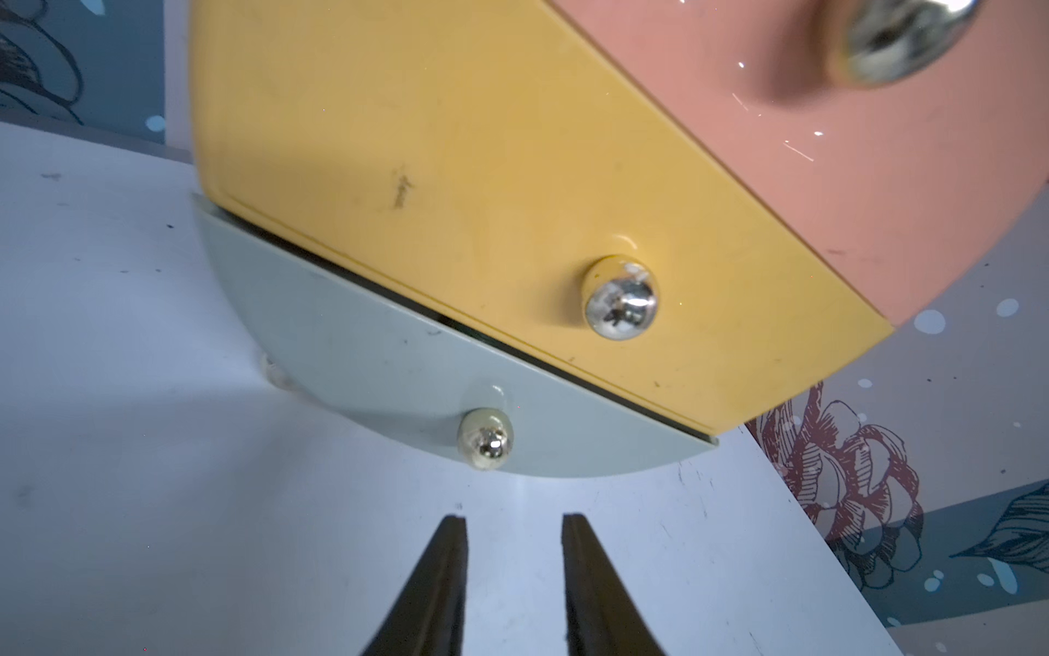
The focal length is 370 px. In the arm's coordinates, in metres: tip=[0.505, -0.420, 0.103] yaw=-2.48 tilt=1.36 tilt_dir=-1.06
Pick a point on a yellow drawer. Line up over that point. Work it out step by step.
Yellow drawer: pixel (435, 140)
Going straight down, the gripper lands at: (385, 610)
Error right in the picture ≈ -0.057 m, ignoring height (the point only appears right of the landing spot because of the viewpoint)
Error up in the picture ≈ 0.036 m
Picture right, in the arm's axes = (cos(yaw), sin(yaw)) = (cos(-2.48), sin(-2.48)) = (-0.789, -0.614)
Picture up, in the arm's axes = (-sin(yaw), cos(yaw)) = (0.614, -0.789)
Move = error right × picture right + error up × picture up = -0.057 × (-0.789, -0.614) + 0.036 × (0.614, -0.789) = (0.067, 0.007) m
Target = tip + move = (0.505, -0.420) + (0.067, 0.007) = (0.572, -0.413) m
Distance to move = √(0.067² + 0.007²) = 0.067 m
Lined up to begin with (within 0.02 m)? 0.067 ≥ 0.02, so no
